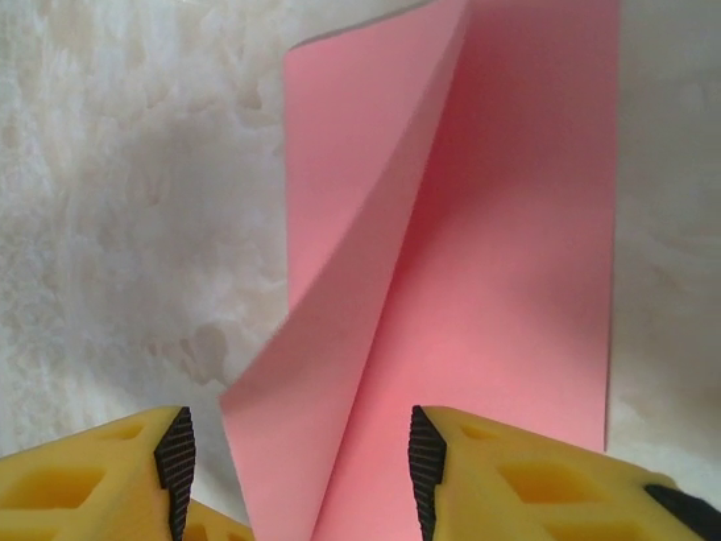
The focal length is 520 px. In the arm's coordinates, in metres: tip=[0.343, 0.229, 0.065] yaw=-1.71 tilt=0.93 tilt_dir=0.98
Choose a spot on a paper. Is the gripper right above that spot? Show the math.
Paper: pixel (452, 222)
Spot straight below the gripper: (467, 365)
Gap right in the picture ≈ -0.005 m
Gap up in the picture ≈ 0.036 m
Picture right, in the arm's axes = (cos(yaw), sin(yaw)) = (cos(-1.71), sin(-1.71)) = (-0.139, -0.990)
Picture up, in the arm's axes = (-sin(yaw), cos(yaw)) = (0.990, -0.139)
Move = gap right × picture right + gap up × picture up = -0.005 × (-0.139, -0.990) + 0.036 × (0.990, -0.139) = (0.036, 0.000) m
Goal = tip + move = (0.343, 0.229) + (0.036, 0.000) = (0.379, 0.229) m
Length of the move = √(0.036² + 0.000²) = 0.036 m
Lined up (within 0.02 m)? 0.036 ≥ 0.02, so no
